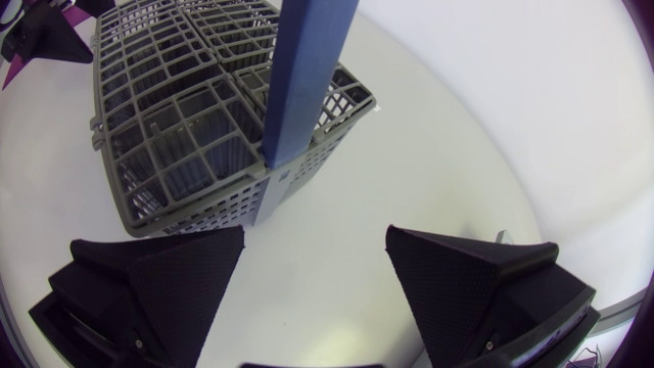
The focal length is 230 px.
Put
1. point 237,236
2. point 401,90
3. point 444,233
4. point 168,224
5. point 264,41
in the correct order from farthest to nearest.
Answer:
1. point 401,90
2. point 444,233
3. point 264,41
4. point 237,236
5. point 168,224

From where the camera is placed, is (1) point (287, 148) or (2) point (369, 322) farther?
(2) point (369, 322)

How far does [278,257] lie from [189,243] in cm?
13.6

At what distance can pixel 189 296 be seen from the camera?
0.205ft

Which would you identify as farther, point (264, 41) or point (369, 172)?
point (369, 172)

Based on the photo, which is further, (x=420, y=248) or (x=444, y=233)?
(x=444, y=233)

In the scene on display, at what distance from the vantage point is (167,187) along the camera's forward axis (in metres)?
0.08

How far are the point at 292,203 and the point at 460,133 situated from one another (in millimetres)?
354

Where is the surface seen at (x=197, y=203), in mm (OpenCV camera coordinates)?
(-50, 13, 87)

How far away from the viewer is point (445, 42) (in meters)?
0.41

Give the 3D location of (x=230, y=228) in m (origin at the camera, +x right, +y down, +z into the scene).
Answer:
(-0.040, 0.026, 0.098)

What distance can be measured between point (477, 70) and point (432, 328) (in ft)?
1.74

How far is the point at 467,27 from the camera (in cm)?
34.8

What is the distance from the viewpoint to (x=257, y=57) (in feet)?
0.41

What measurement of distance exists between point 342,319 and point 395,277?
0.239 ft

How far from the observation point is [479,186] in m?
0.34

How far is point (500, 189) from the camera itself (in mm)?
362

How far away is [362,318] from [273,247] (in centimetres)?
11.0

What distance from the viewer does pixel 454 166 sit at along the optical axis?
1.082 ft

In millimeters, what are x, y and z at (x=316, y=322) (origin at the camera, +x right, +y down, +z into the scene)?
(-1, 133, 175)

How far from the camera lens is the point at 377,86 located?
34.8cm

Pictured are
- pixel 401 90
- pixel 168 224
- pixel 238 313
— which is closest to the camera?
pixel 168 224

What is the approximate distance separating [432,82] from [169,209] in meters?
0.51
